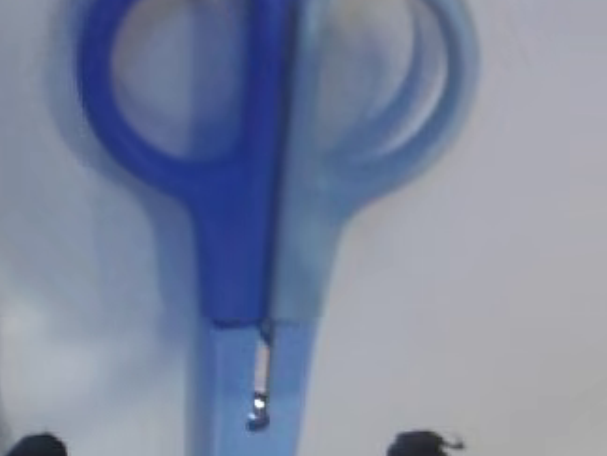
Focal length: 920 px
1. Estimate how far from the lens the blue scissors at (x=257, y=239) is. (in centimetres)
13
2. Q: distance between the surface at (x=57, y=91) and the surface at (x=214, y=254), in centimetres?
3
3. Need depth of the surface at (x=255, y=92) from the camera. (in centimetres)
13
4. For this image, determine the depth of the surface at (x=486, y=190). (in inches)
6
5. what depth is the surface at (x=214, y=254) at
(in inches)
5
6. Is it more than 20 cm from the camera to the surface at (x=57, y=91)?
No.
